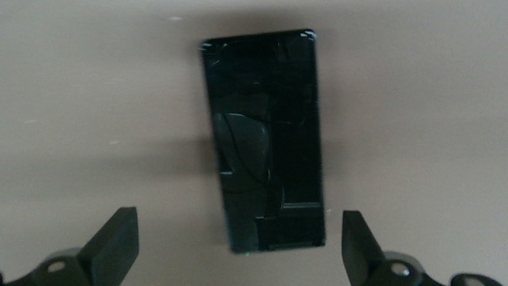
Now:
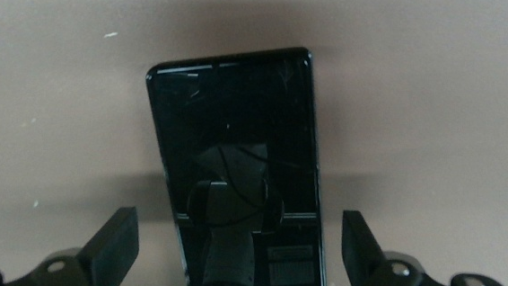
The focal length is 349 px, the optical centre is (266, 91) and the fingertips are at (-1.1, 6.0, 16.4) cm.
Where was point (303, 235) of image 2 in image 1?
[309, 184]
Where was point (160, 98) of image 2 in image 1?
[211, 64]
